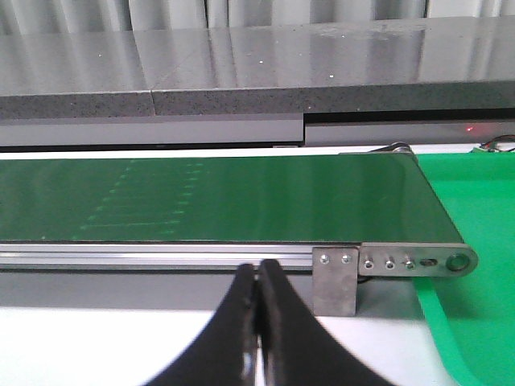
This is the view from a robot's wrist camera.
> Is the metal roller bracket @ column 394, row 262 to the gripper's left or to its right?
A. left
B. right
B.
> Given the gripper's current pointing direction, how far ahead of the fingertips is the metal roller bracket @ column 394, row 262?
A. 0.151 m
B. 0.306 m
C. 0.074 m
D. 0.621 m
A.
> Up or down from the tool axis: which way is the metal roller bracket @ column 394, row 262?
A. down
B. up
A.
